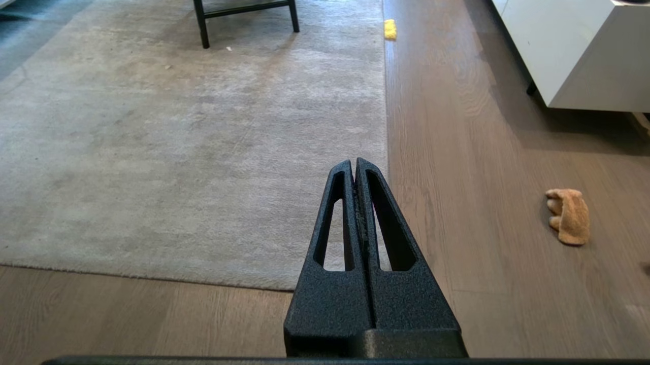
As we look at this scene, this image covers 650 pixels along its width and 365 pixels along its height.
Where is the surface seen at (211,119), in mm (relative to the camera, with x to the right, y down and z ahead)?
(-383, -233, 1102)

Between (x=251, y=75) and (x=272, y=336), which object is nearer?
(x=272, y=336)

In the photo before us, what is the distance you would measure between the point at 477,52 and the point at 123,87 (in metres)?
1.416

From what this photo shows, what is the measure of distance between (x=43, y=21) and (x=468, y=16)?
6.581ft

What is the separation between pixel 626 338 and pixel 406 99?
87.2cm

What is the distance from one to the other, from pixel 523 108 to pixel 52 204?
1.508m

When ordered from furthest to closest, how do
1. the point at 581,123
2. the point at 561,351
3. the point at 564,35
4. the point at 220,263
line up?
the point at 581,123 > the point at 564,35 > the point at 220,263 > the point at 561,351

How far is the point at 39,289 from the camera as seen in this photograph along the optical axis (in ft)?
2.469

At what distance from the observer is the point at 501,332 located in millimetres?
696

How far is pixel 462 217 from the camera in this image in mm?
871

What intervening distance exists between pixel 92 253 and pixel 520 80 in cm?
152.0

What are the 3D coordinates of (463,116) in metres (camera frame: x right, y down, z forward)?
(0.475, -0.248, 1.125)

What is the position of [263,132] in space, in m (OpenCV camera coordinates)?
(-0.199, -0.181, 1.060)

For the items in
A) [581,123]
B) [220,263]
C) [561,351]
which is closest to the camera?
[561,351]

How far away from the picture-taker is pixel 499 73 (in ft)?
4.233

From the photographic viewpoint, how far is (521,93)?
1.213 metres

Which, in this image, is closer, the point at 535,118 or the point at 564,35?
the point at 564,35

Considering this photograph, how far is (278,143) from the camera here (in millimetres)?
1031

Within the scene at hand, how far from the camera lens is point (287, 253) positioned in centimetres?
80.2

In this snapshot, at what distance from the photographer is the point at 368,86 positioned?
1216 mm

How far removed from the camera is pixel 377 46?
1393 millimetres

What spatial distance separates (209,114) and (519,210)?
3.270 feet

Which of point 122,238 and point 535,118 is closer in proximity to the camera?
point 122,238
